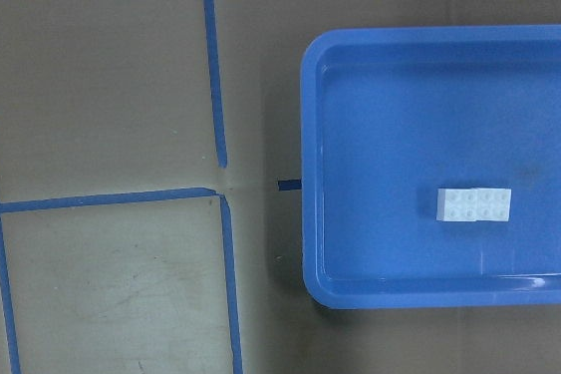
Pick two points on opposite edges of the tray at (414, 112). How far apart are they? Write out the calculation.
Physical size ≈ 26.2 cm
Edge pixels: (430, 28), (434, 305)
Apparent size = √((434 − 430)² + (305 − 28)²) = 277 px
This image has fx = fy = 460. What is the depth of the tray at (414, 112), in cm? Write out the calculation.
Depth = focal length × physical size ÷ apparent size = 460 × 26.2 ÷ 277 = 43.5 cm
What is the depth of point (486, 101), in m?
0.462
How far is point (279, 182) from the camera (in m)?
0.475
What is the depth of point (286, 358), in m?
0.495
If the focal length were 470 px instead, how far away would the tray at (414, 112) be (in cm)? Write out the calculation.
Depth = focal length × physical size ÷ apparent size = 470 × 26.2 ÷ 277 = 44.5 cm
